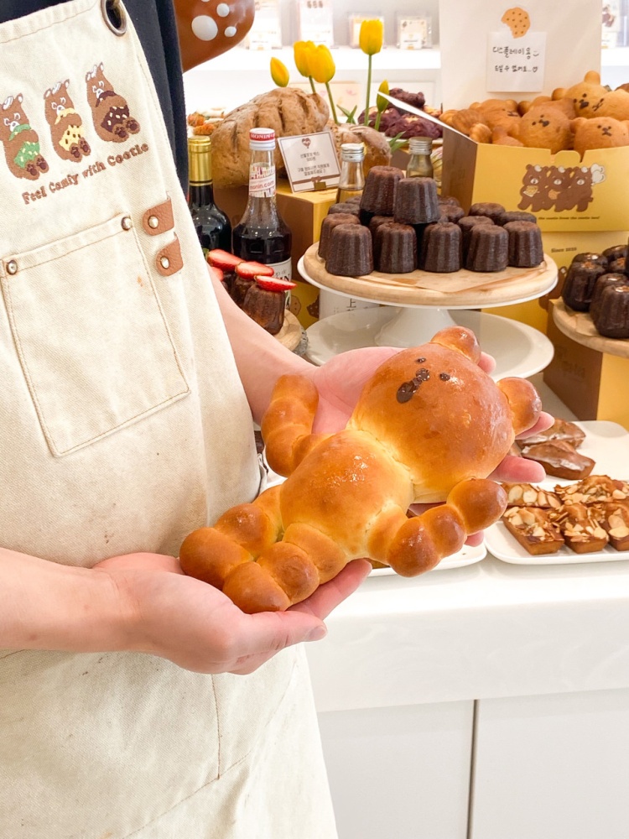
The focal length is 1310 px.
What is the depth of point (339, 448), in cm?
100.1
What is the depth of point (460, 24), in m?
1.677
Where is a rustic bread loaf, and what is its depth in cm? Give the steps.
Location: (265, 116)
Endpoints: (212, 164), (317, 94)
Size in pixels = sqrt((317 - 212)^2 + (164 - 94)^2) = 126 px
Real size: about 15.8 cm
Depth = focal length * real size / size in pixels = 1310 * 15.8 / 126 = 164.3 cm
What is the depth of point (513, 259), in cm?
147.6
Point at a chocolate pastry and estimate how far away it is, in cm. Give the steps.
Location: (560, 460)
Endpoints: (525, 449), (591, 470)
Size in pixels = sqrt((591 - 525)^2 + (470 - 449)^2) = 69 px
Real size: about 7.5 cm
Depth = focal length * real size / size in pixels = 1310 * 7.5 / 69 = 142.4 cm
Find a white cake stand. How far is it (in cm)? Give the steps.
Location: (431, 312)
Endpoints: (303, 277), (552, 345)
Size in pixels = sqrt((552 - 303)^2 + (345 - 277)^2) = 258 px
Real size: about 30.3 cm
Depth = focal length * real size / size in pixels = 1310 * 30.3 / 258 = 153.8 cm
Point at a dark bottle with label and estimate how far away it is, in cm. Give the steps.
Location: (263, 211)
Endpoints: (258, 128), (277, 276)
Size in pixels = sqrt((277 - 258)^2 + (276 - 128)^2) = 149 px
Real size: about 17.5 cm
Depth = focal length * real size / size in pixels = 1310 * 17.5 / 149 = 153.9 cm
